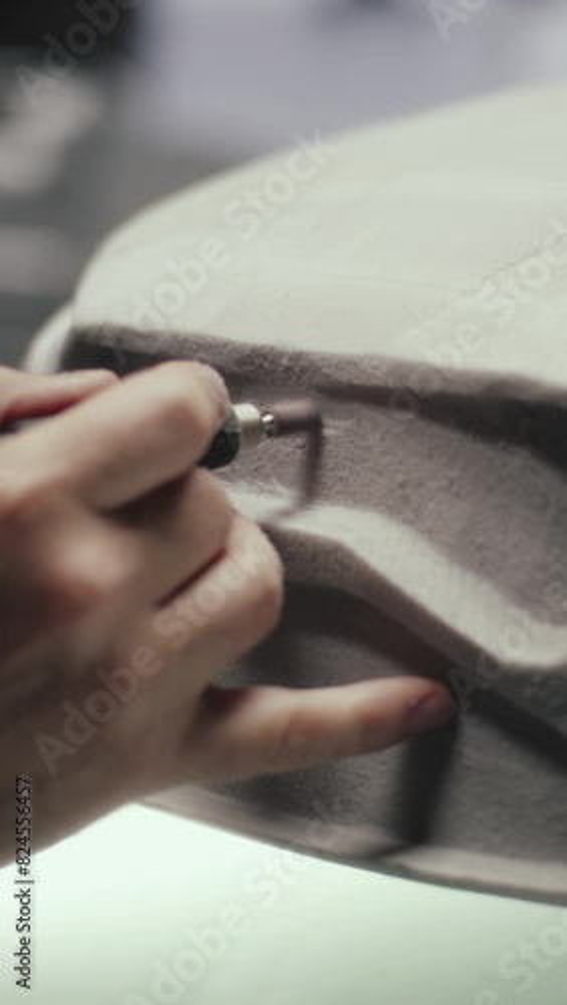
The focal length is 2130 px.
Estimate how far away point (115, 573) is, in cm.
41.8
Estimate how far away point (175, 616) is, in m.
0.435
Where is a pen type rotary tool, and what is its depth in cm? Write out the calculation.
Pixel: (260, 429)
Opposite edges: (202, 461), (316, 407)
Apparent span = √((316 − 202)² + (461 − 407)²) = 126 px
Actual span ≈ 2.8 cm
Distance from the camera = focal length × actual span / apparent span = 2130 × 2.8 / 126 = 47.3 cm
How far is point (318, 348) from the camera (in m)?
0.490
